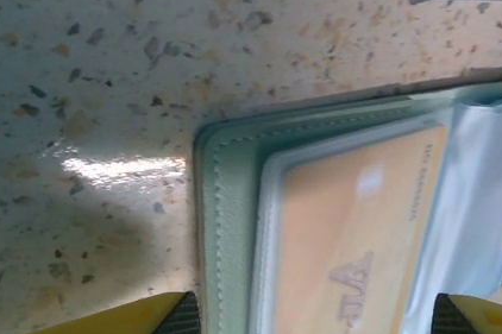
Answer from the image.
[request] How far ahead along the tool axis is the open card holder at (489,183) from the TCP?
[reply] Along where the gripper points, the separation between its tips and the open card holder at (489,183) is 7 cm.
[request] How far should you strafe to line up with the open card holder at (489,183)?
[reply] The left-right offset of the open card holder at (489,183) with respect to the end effector is 6 cm right.
